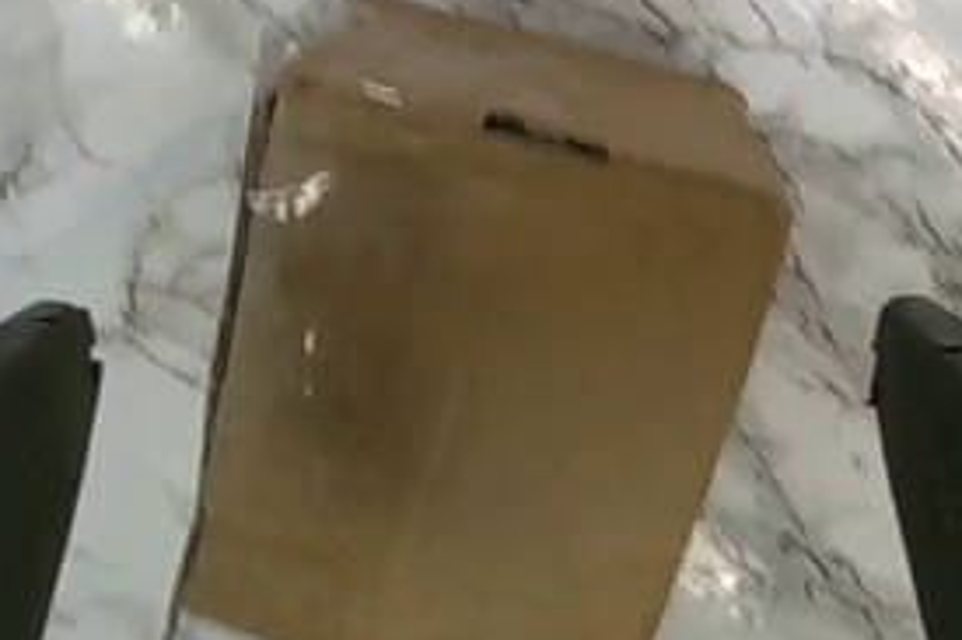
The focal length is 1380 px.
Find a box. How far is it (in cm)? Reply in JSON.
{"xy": [512, 239], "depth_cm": 17.9}
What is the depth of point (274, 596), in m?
0.193
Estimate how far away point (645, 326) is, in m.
0.184
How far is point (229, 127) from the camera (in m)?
0.256
